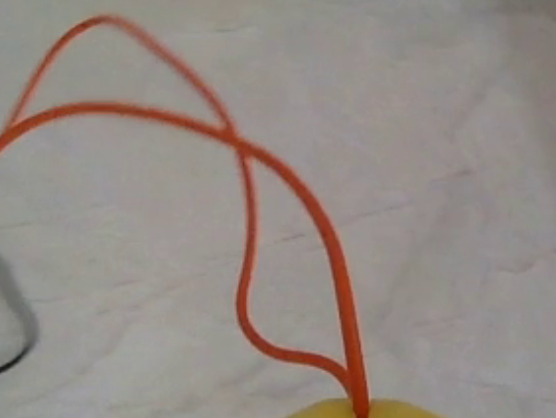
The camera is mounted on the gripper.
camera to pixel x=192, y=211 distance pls Estimated at 266 mm.
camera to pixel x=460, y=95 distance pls Estimated at 344 mm.
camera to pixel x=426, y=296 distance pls Estimated at 314 mm.
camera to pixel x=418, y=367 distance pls Estimated at 306 mm.
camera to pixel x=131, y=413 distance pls Estimated at 245 mm.
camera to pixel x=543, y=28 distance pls Estimated at 386 mm.
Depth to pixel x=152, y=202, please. Maybe 260 mm.
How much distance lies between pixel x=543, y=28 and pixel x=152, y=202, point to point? Roughly 236 mm in a straight line.
